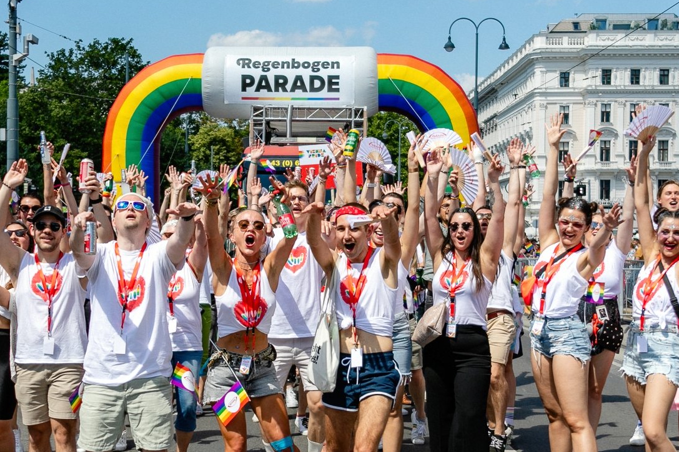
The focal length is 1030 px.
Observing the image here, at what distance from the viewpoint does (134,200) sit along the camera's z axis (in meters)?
5.51

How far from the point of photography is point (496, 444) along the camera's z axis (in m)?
8.00

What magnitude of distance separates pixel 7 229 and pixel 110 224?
1477 millimetres

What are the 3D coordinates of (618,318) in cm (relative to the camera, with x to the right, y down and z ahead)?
(201, 67, 753)

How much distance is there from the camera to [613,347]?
7391mm

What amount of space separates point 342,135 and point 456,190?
5.17 ft

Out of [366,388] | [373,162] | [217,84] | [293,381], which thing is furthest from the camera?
[217,84]

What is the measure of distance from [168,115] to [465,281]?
1415 cm

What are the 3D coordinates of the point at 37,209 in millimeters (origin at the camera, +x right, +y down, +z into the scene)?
(-2136, -119, 7187)

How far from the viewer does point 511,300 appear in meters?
7.46

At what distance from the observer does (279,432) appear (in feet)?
18.7

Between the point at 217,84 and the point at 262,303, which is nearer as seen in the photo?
the point at 262,303

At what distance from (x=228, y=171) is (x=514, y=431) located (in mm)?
4643

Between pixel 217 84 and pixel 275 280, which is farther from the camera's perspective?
pixel 217 84

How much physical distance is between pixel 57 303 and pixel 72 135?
4523cm

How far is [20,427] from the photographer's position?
937 centimetres

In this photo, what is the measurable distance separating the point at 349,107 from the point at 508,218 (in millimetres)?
12687

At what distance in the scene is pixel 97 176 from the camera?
5.99 m

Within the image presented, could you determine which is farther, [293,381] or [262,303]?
[293,381]

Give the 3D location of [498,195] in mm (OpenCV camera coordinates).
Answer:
(1080, -209, 7116)

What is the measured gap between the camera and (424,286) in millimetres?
9314

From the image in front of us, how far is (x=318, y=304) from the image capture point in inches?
265

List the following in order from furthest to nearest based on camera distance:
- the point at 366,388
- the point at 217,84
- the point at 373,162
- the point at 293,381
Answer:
1. the point at 217,84
2. the point at 293,381
3. the point at 373,162
4. the point at 366,388
